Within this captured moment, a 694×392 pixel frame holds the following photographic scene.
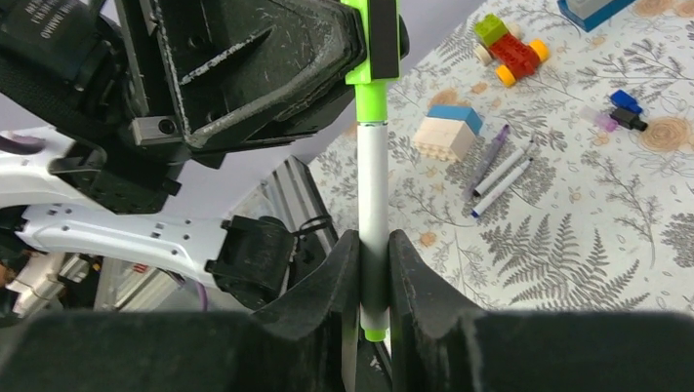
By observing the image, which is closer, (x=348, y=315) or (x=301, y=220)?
(x=348, y=315)

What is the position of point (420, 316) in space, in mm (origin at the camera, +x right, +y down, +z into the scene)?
(13, 21, 74)

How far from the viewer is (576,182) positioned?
1.279 feet

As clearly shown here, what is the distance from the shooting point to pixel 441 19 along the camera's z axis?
0.69 m

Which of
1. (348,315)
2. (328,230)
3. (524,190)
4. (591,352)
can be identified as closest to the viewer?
(591,352)

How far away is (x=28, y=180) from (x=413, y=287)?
34.7 cm

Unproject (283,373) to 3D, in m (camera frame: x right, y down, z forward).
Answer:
(-0.007, 0.020, 0.049)

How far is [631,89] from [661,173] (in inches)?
4.15

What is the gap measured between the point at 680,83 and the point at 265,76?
0.41m

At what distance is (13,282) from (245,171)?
2.993ft

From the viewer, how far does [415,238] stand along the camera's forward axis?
48.6 centimetres

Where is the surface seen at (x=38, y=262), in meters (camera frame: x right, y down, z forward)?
(-0.858, 0.186, 1.235)

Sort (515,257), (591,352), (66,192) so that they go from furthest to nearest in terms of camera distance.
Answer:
(515,257)
(66,192)
(591,352)

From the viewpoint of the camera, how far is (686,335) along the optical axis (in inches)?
1.22

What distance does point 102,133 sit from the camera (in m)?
0.26

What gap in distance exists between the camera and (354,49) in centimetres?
10.9

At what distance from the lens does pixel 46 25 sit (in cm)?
21.0

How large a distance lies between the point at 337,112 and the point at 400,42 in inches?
1.60

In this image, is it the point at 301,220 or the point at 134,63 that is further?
the point at 301,220

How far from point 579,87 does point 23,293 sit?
1.43 meters

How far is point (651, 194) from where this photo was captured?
341mm

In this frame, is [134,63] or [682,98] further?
[682,98]

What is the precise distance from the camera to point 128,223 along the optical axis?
0.44 meters
